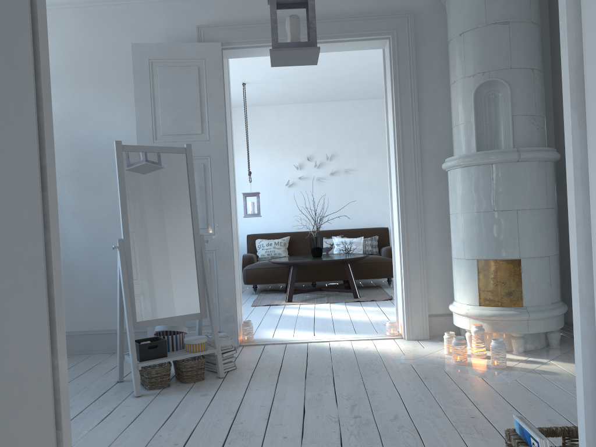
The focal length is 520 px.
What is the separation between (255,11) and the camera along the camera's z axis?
4.01 meters

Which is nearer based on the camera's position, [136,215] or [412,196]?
[136,215]

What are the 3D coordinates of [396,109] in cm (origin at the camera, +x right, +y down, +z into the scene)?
(75, -94, 393)

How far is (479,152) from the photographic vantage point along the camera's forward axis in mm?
3401

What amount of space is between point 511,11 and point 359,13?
1132mm

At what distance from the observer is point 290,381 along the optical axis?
10.0 feet

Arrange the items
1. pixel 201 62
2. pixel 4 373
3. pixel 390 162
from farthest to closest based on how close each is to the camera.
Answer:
pixel 390 162
pixel 201 62
pixel 4 373

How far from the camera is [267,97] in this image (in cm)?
751

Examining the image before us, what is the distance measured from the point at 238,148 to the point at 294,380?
5494 mm

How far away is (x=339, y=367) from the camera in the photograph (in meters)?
3.29

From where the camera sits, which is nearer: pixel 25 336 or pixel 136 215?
pixel 25 336

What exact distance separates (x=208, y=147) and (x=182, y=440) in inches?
89.8

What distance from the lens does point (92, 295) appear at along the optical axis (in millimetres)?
4086

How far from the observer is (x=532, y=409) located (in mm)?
2424

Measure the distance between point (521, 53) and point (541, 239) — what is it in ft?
4.03

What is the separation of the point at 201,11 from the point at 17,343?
3.52m

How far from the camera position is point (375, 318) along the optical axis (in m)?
4.95

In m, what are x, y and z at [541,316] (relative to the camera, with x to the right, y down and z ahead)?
(1.56, 0.53, 3.31)

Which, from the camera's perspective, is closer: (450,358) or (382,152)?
(450,358)

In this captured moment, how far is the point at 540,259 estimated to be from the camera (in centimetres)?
336

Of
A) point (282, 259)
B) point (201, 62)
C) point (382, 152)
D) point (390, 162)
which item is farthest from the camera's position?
point (382, 152)

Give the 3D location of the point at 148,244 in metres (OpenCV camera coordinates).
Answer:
(-0.92, 0.07, 3.17)

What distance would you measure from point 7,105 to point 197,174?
111 inches
